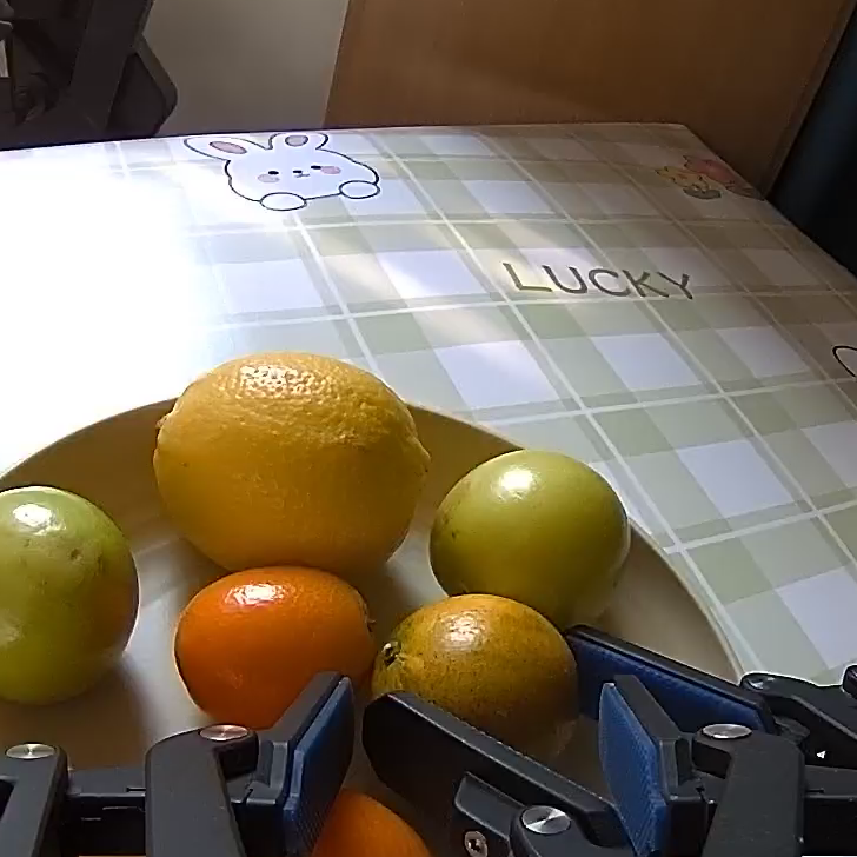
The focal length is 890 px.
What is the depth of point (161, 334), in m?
0.269
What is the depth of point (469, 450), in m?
0.229
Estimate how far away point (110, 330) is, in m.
0.265
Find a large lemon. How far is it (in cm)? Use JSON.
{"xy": [284, 458], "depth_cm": 17.6}
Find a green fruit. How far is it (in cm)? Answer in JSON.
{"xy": [34, 575], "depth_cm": 14.8}
